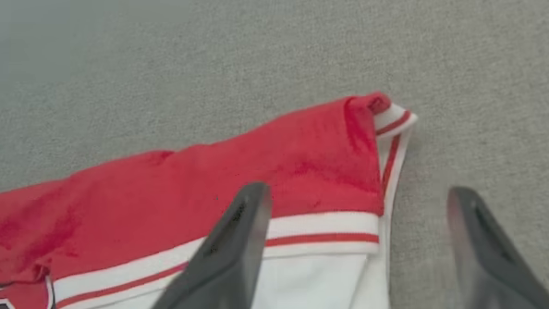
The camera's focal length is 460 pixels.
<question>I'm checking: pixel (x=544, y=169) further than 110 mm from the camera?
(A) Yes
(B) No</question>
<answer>A</answer>
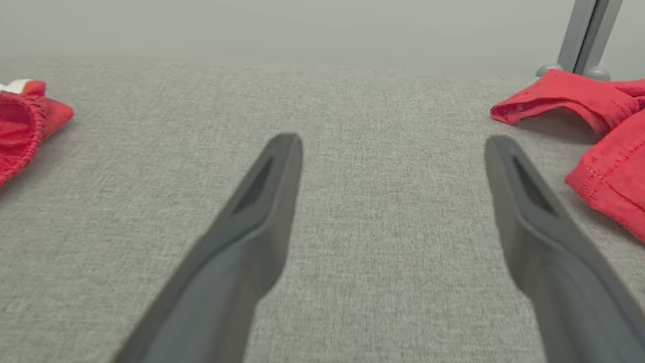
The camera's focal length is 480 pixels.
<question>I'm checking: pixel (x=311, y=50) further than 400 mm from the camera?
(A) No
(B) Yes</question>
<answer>B</answer>
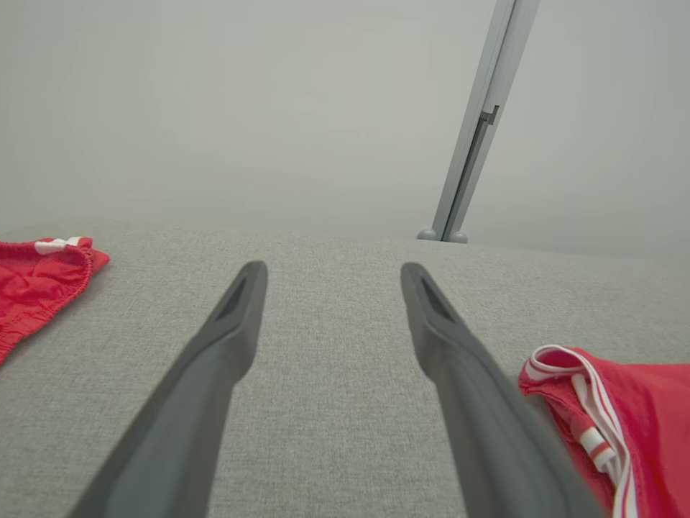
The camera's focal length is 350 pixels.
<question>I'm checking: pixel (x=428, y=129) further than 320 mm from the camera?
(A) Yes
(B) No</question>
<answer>A</answer>
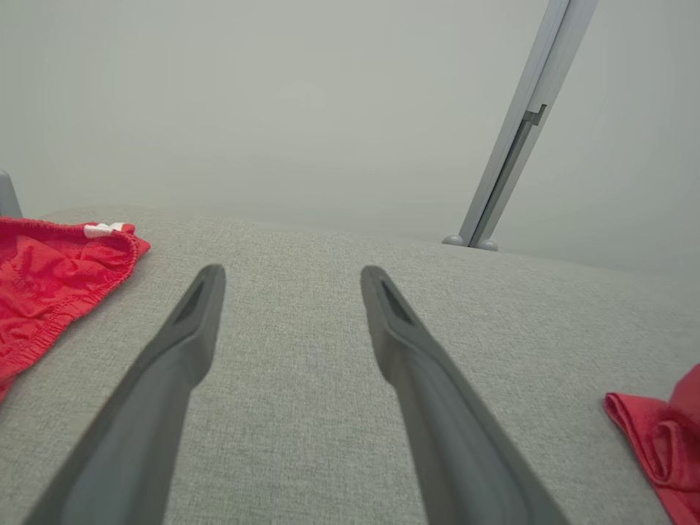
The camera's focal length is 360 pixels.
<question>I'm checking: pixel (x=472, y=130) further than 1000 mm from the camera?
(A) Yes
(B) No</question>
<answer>B</answer>
